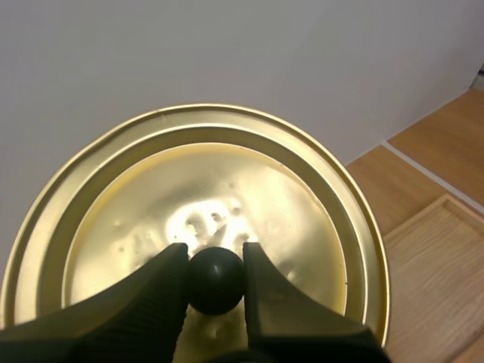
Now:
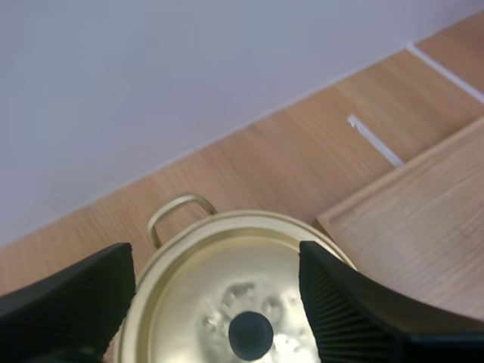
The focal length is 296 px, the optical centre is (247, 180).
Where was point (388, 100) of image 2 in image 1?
[368, 188]
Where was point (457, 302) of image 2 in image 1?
[420, 344]
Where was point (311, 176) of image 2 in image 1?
hidden
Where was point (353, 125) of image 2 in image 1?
hidden
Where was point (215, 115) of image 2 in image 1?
hidden
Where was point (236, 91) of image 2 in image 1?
hidden
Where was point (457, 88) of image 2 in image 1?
[421, 174]
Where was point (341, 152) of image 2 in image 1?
hidden
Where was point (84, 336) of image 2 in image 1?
on the gripper
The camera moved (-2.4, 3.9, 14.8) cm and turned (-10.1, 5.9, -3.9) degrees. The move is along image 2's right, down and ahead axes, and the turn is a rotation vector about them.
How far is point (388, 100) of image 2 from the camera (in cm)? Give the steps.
Same point in image 1: (368, 188)
Lens distortion: small
With the camera's turn undone = (368, 188) rotated by (10.1, -5.9, 3.9) degrees = (336, 143)
Shift in x = 336 - 388 = -52 px
Pixels from centre = 336 - 247 = 89 px
Depth = (focal length * move right - pixels from centre * move ahead) / shift = (296 * (-2.4) - 89 * 14.8) / (-52) = (-710.4 - 1317.2) / (-52) = -2027.6 / (-52) = 39.0 cm
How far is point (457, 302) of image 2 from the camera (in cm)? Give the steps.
Same point in image 1: (420, 344)
Lens distortion: small
With the camera's turn undone = (420, 344) rotated by (10.1, -5.9, 3.9) degrees = (362, 284)
Shift in x = 362 - 457 = -95 px
Pixels from centre = 362 - 247 = 115 px
Depth = (focal length * move right - pixels from centre * move ahead) / shift = (296 * (-2.4) - 115 * 14.8) / (-95) = (-710.4 - 1702) / (-95) = -2412.4 / (-95) = 25.4 cm
